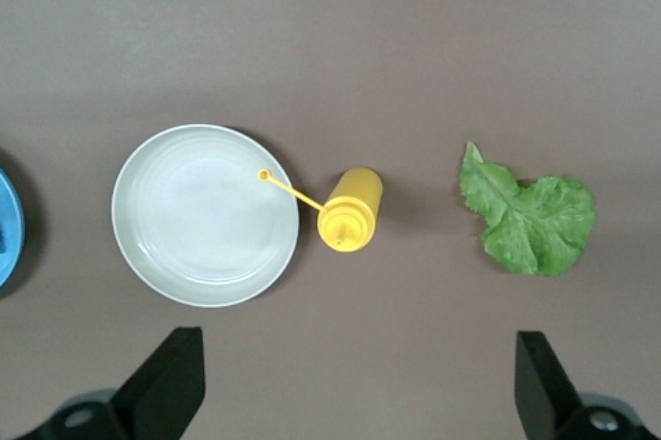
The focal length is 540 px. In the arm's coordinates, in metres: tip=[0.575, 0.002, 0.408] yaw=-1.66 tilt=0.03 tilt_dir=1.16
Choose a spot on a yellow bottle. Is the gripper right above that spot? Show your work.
Yellow bottle: at (348, 215)
Going straight down, the gripper lands at: (397, 164)
Offset right in the image ≈ -0.035 m
Offset up in the image ≈ -0.020 m
Image right, in the arm's axes = (cos(yaw), sin(yaw)) = (cos(-1.66), sin(-1.66)) = (-0.089, -0.996)
Image up, in the arm's axes = (-sin(yaw), cos(yaw)) = (0.996, -0.089)
Move = offset right * image right + offset up * image up = -0.035 * (-0.089, -0.996) + (-0.020) * (0.996, -0.089) = (-0.017, 0.037) m
Goal = tip + move = (0.575, 0.002) + (-0.017, 0.037) = (0.558, 0.039) m
Length of the move = sqrt((-0.017)^2 + 0.037^2) = 0.041 m
Lined up (within 0.02 m)? 0.041 >= 0.02, so no
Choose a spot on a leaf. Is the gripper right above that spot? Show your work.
Leaf: at (541, 222)
Going straight down, the gripper lands at: (397, 164)
Offset right in the image ≈ 0.153 m
Offset up in the image ≈ -0.062 m
Image right, in the arm's axes = (cos(yaw), sin(yaw)) = (cos(-1.66), sin(-1.66)) = (-0.089, -0.996)
Image up, in the arm's axes = (-sin(yaw), cos(yaw)) = (0.996, -0.089)
Move = offset right * image right + offset up * image up = 0.153 * (-0.089, -0.996) + (-0.062) * (0.996, -0.089) = (-0.075, -0.147) m
Goal = tip + move = (0.575, 0.002) + (-0.075, -0.147) = (0.500, -0.145) m
Length of the move = sqrt((-0.075)^2 + (-0.147)^2) = 0.165 m
Lined up (within 0.02 m)? 0.165 >= 0.02, so no
